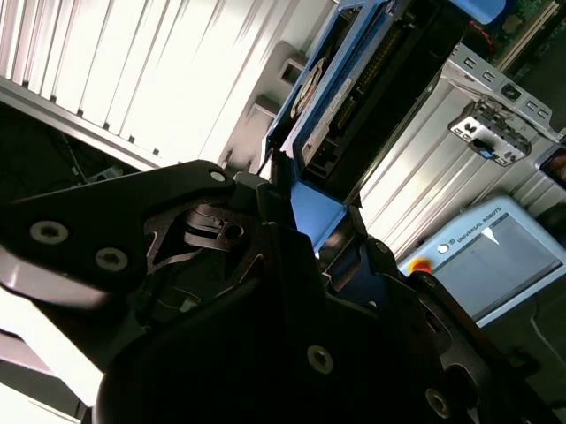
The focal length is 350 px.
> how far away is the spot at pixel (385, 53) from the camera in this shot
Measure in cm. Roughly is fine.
Estimated at 13 centimeters.
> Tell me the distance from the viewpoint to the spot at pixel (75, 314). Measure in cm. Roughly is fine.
About 6 centimeters.
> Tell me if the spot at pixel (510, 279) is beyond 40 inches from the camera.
no
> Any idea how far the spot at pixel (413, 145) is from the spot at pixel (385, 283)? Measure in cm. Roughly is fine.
Around 47 centimeters, point to point.
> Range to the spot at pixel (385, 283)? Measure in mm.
Looks like 100 millimeters.
